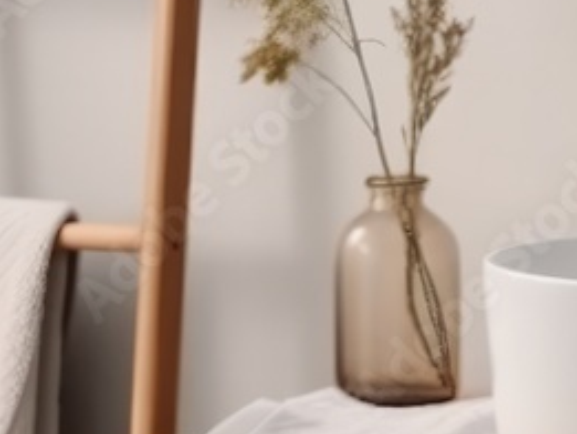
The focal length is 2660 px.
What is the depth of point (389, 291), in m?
2.39
